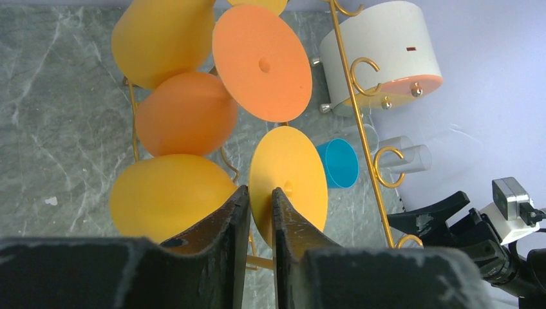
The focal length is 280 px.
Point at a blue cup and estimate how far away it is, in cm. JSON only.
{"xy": [336, 151], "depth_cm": 48.9}
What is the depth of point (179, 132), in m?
0.23
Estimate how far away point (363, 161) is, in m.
0.77
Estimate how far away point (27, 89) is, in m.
0.36
